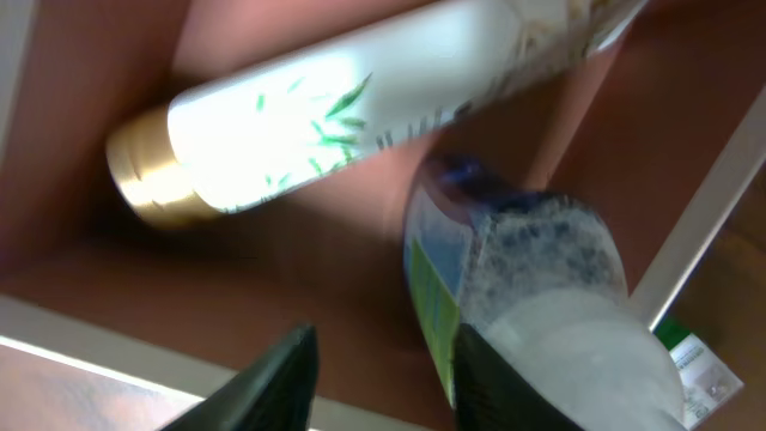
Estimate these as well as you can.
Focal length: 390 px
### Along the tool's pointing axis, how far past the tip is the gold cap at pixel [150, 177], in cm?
Around 5.7 cm.

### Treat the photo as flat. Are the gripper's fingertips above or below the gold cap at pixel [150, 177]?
Below.

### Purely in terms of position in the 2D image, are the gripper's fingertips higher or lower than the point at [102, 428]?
Higher.

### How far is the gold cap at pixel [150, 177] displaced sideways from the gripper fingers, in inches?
3.2 in to the left.

